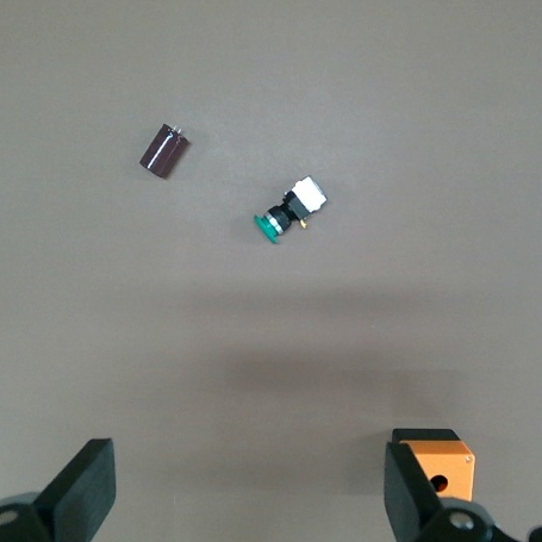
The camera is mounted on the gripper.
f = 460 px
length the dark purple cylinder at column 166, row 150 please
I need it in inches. It comes to about 2.1 inches.
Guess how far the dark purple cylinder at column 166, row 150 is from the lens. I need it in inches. Estimated at 19.4 inches.
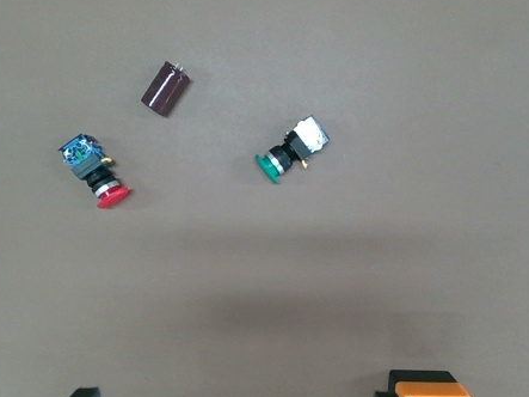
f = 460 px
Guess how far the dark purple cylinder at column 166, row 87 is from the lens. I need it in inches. Estimated at 19.3 inches.
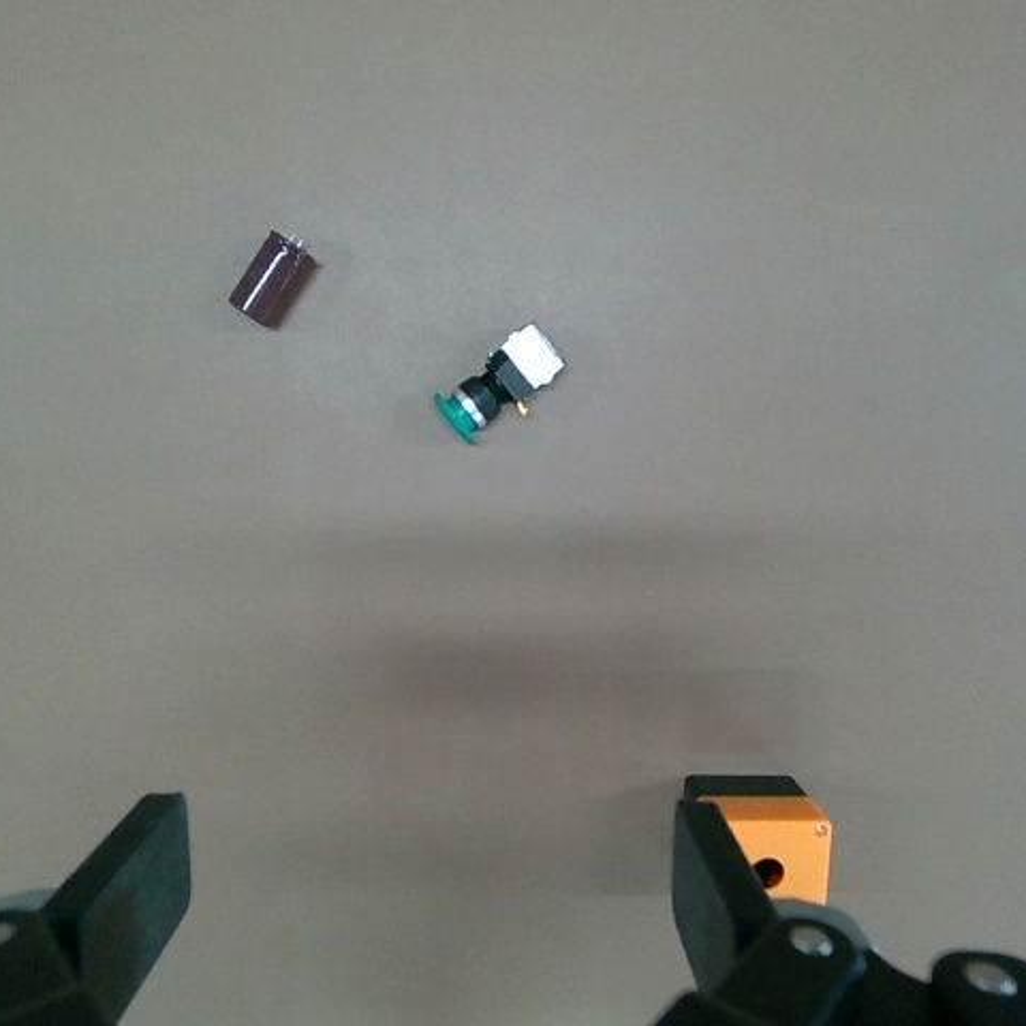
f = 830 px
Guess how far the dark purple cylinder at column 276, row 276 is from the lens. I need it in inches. Estimated at 19.4 inches.
